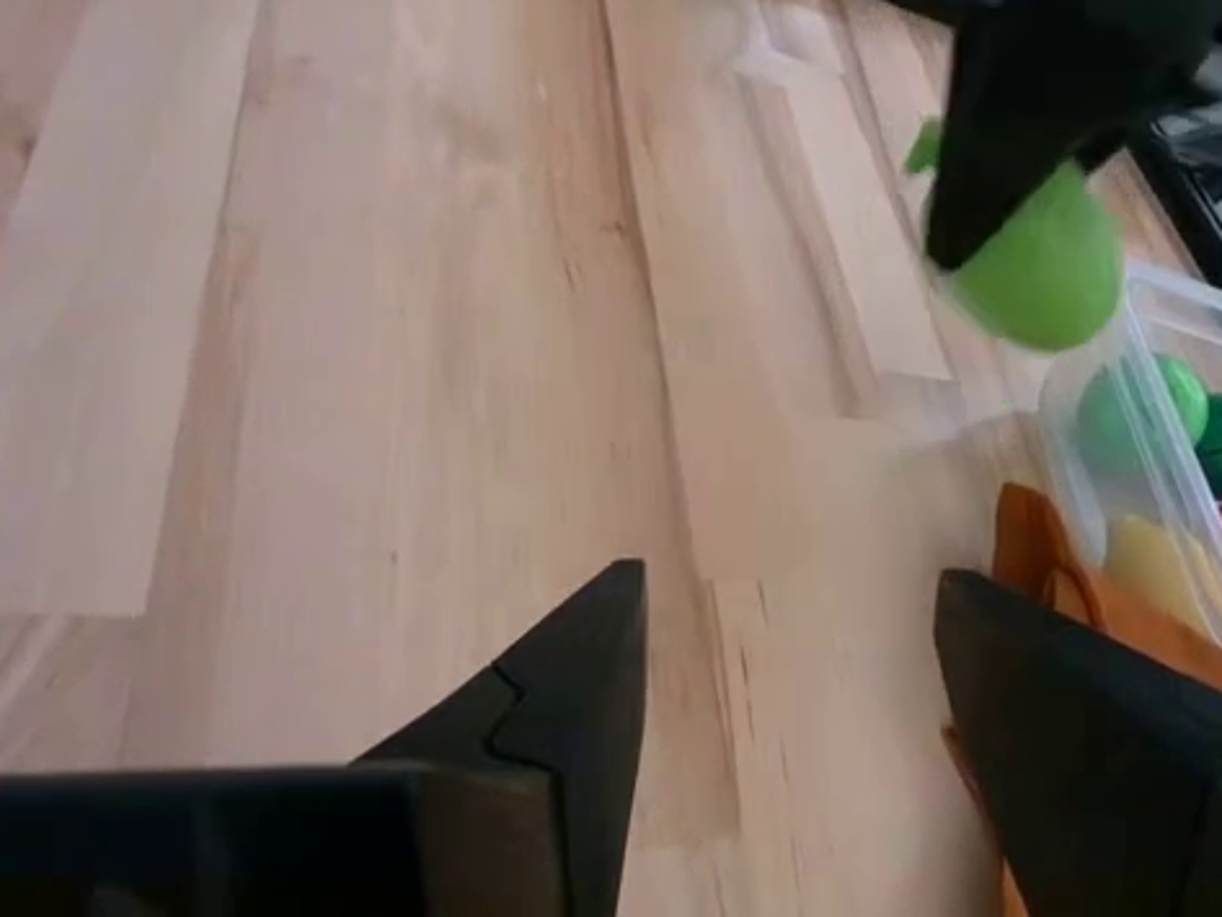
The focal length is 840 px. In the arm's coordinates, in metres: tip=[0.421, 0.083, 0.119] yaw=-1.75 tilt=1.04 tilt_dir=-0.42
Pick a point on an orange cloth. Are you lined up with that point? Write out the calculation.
Orange cloth: pixel (1037, 566)
Where the gripper would land if it went straight down: (558, 817)
Offset right in the image ≈ 0.148 m
Offset up in the image ≈ 0.088 m
Image right, in the arm's axes = (cos(yaw), sin(yaw)) = (cos(-1.75), sin(-1.75)) = (-0.178, -0.984)
Image up, in the arm's axes = (-sin(yaw), cos(yaw)) = (0.984, -0.178)
Move = offset right × image right + offset up × image up = 0.148 × (-0.178, -0.984) + 0.088 × (0.984, -0.178) = (0.060, -0.161) m
Target = tip + move = (0.421, 0.083) + (0.060, -0.161) = (0.481, -0.078) m
Length of the move = √(0.060² + (-0.161)²) = 0.172 m
Lined up (within 0.02 m)? 0.172 ≥ 0.02, so no
